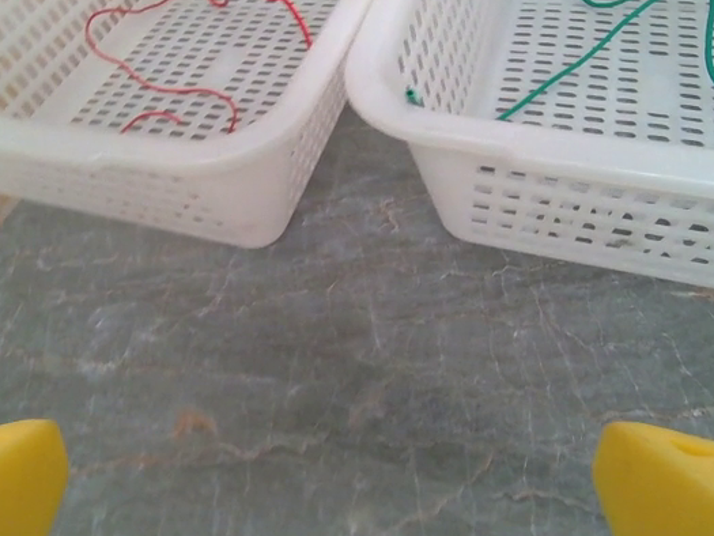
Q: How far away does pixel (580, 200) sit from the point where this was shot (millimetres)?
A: Roughly 188 mm
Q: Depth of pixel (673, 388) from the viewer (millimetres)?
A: Roughly 220 mm
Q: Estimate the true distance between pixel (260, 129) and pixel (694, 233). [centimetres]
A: Roughly 15.1 cm
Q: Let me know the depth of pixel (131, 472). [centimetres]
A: Roughly 21.6 cm
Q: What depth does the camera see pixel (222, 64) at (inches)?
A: Roughly 14.2 in
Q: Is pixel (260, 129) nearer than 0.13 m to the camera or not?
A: Nope
